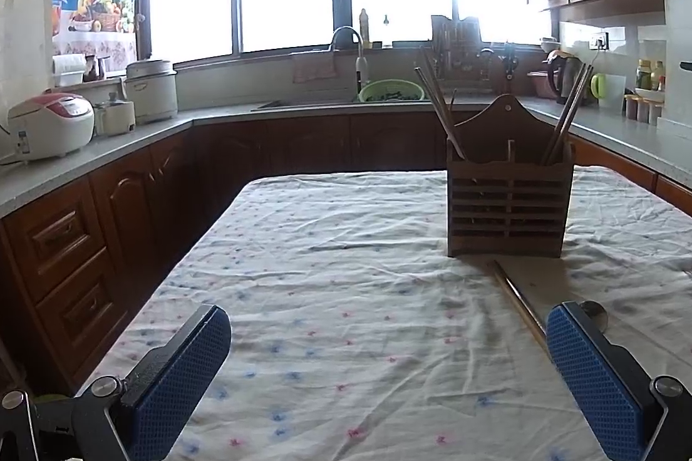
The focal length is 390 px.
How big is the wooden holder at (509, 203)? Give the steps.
Real span ≈ 19.4 cm
Opposite edges: (509, 254), (511, 95)
Span in pixels = √((511 − 509)² + (254 − 95)²) = 159 px
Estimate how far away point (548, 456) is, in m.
0.187
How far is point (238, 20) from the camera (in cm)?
209.7
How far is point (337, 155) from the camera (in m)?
1.616
